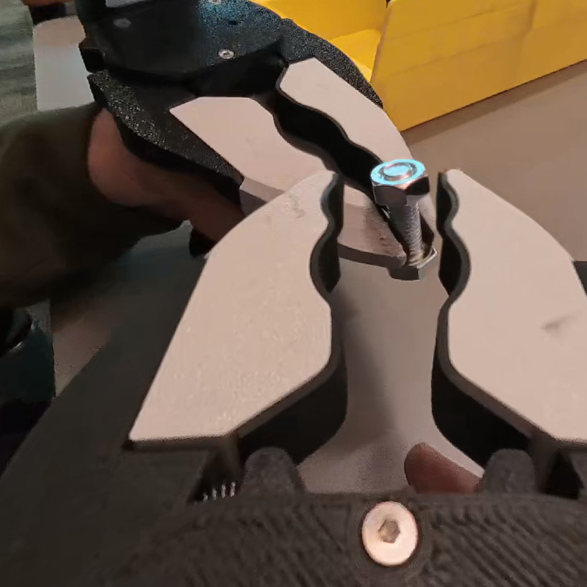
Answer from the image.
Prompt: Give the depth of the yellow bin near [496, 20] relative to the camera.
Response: Estimated at 28.1 cm.

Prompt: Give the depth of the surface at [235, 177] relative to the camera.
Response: Estimated at 14.7 cm.

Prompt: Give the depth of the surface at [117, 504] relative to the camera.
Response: Estimated at 6.7 cm.

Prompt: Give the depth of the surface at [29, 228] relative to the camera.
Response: Estimated at 24.1 cm.

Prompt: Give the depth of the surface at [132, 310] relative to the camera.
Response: Estimated at 26.2 cm.

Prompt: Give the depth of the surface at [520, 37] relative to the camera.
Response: Estimated at 30.5 cm.

